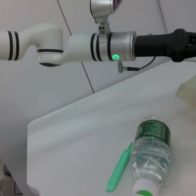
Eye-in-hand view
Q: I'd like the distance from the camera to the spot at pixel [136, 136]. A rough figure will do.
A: 0.42 metres
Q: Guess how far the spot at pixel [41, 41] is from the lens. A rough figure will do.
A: 0.50 metres
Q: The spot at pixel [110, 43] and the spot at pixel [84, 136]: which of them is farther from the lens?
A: the spot at pixel [84, 136]
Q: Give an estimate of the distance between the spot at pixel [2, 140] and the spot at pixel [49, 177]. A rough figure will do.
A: 0.46 metres
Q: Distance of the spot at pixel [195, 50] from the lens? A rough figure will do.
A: 0.44 metres
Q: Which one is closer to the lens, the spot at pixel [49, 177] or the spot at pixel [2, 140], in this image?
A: the spot at pixel [49, 177]
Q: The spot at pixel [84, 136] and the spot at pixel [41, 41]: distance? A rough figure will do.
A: 0.25 metres
